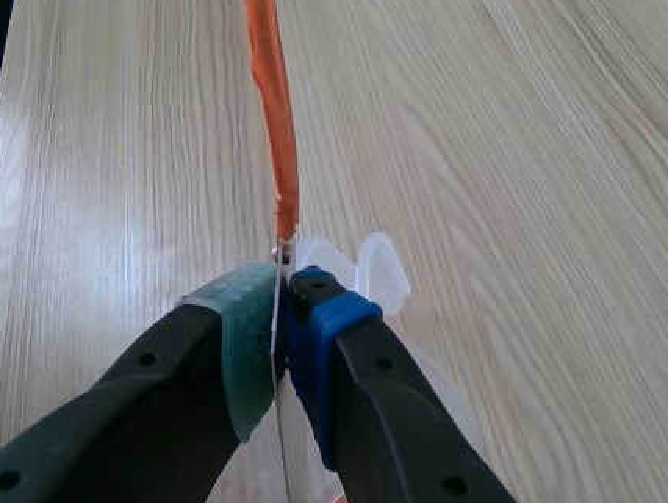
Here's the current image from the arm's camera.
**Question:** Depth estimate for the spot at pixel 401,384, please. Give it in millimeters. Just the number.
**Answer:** 82

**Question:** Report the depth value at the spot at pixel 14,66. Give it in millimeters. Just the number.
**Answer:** 509

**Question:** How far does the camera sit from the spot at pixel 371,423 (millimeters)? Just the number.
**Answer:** 78

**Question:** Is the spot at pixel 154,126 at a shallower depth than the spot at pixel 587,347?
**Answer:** No.

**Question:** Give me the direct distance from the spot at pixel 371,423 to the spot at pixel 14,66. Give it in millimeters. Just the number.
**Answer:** 537

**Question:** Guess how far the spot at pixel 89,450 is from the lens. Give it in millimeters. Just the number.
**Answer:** 68

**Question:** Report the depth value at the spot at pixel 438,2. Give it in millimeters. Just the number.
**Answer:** 381

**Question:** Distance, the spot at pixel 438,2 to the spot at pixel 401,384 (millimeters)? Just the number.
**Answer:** 348

